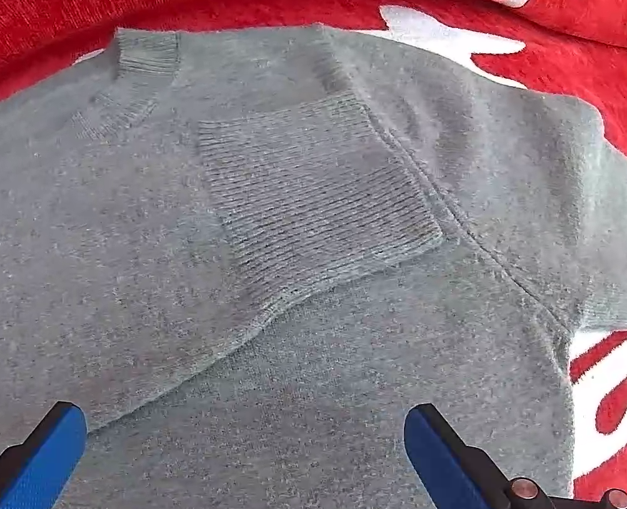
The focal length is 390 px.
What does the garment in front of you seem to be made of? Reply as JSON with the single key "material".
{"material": "knitted fabric"}
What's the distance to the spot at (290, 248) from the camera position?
In this image, the depth of the spot at (290, 248) is roughly 16.1cm.
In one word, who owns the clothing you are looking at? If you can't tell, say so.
Unknown
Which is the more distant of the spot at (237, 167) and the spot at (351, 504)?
Comparing how far the spot at (237, 167) and the spot at (351, 504) are from the camera, the farther is the spot at (237, 167).
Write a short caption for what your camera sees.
Partly folded grey sweater on red fabric
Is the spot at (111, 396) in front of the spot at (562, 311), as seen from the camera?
Yep
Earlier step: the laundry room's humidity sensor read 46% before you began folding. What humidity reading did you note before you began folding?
The humidity reading was 46%.
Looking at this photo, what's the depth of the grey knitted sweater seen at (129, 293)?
The camera sees the grey knitted sweater seen at (129, 293) at a depth of 14.7cm.
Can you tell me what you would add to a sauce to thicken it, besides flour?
A cornstarch slurry
